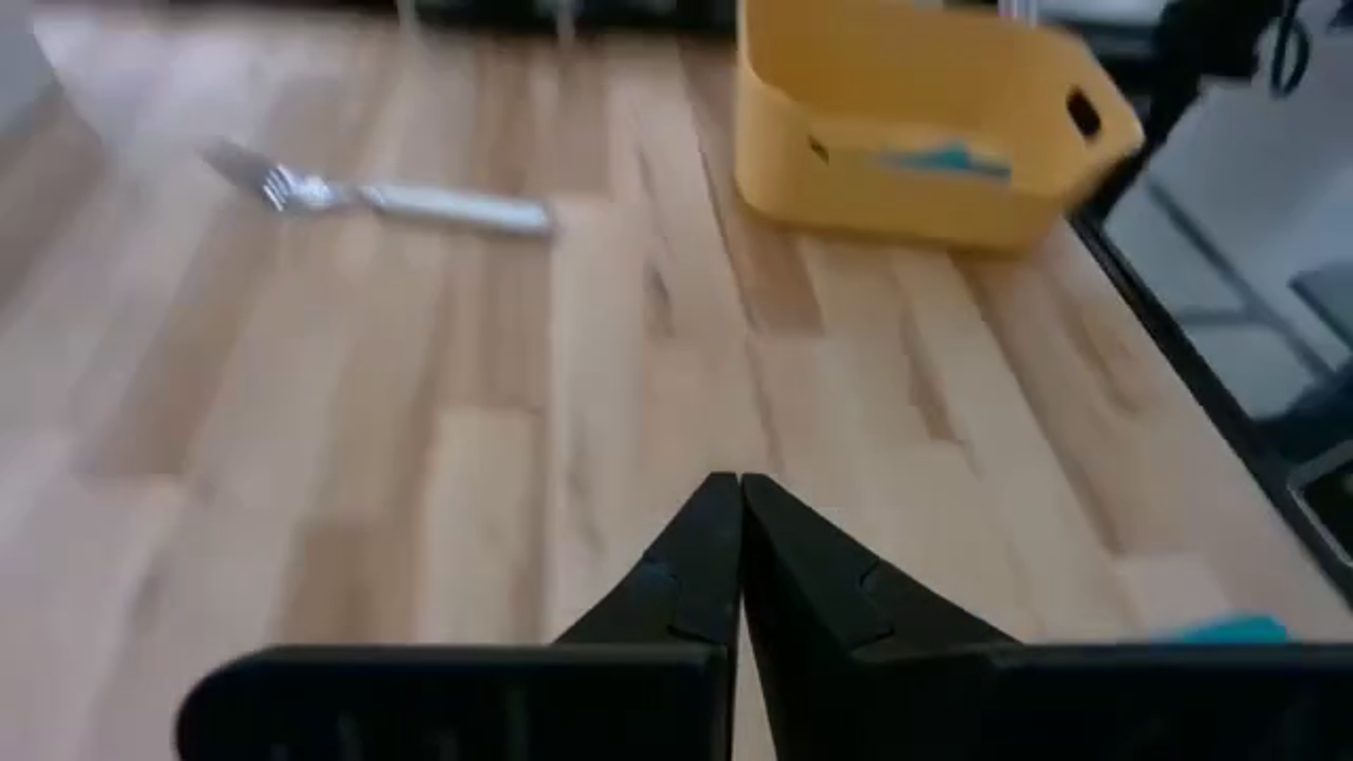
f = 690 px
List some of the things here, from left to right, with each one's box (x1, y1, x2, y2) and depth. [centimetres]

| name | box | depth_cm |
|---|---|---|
| silver fork | [203, 142, 554, 237] | 35.1 |
| yellow plastic bin | [736, 0, 1142, 252] | 45.3 |
| teal object | [879, 142, 1011, 182] | 43.8 |

